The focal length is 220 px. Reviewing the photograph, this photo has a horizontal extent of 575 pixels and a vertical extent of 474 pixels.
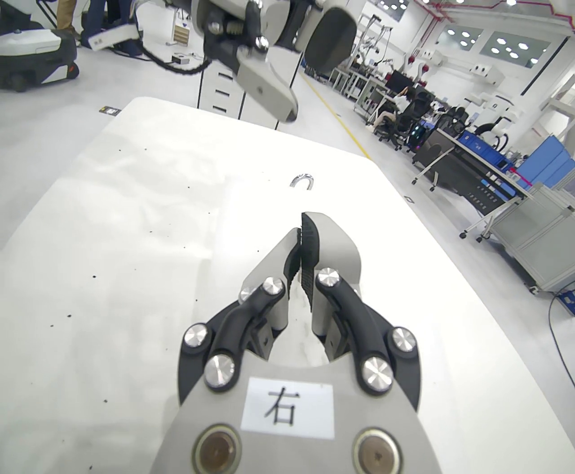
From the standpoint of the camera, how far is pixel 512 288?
72.41 inches

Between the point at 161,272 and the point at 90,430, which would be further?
the point at 161,272

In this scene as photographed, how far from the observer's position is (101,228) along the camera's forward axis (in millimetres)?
206

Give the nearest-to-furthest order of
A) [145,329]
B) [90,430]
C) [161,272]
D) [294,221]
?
[90,430] → [145,329] → [161,272] → [294,221]

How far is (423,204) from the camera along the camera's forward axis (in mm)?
2494

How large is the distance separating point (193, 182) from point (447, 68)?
24.815 feet

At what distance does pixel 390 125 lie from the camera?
3913 millimetres

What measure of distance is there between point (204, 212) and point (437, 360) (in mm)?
316

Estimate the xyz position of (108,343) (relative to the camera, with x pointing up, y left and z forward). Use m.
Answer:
(-0.087, 0.129, 0.144)

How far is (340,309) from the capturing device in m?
0.077

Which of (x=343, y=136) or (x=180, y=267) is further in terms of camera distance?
(x=343, y=136)

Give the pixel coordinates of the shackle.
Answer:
(302,182)

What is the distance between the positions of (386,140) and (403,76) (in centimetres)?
115.7

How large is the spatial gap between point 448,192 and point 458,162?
833mm

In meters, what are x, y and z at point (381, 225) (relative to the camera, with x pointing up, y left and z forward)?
(-0.002, -0.171, 0.384)

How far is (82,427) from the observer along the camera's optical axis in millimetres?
107

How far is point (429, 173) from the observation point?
3389 mm

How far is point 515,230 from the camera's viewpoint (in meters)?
2.183
